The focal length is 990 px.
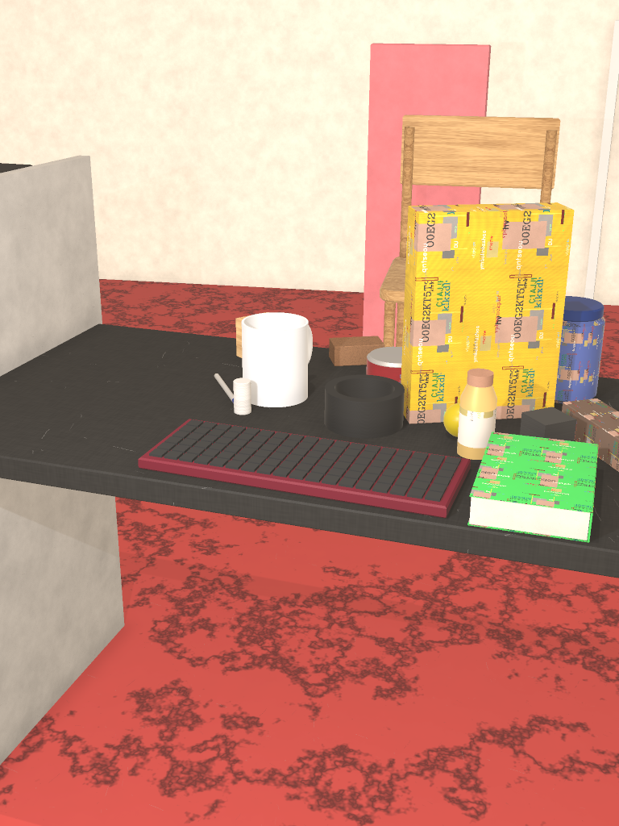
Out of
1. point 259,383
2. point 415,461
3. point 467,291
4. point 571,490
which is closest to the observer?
point 571,490

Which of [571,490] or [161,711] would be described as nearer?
[571,490]

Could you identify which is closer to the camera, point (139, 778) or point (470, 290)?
point (470, 290)

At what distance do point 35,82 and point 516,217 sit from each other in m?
3.530

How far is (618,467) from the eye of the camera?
3.723ft

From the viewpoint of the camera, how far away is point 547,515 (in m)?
0.987

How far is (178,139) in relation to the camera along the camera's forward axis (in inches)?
164.75

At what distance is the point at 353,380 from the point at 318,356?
0.241 m

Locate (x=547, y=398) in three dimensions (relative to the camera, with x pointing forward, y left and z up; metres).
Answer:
(1.285, -0.309, 0.018)

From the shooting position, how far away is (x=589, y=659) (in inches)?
71.67

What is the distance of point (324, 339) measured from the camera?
363.8 centimetres

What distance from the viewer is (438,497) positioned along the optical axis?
1035 mm

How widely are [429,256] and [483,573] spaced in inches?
42.42

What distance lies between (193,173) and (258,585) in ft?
8.539

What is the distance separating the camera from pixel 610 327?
3805 mm

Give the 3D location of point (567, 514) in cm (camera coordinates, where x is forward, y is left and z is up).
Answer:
(98.0, -25.5, -10.0)

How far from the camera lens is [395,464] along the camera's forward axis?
3.649 ft
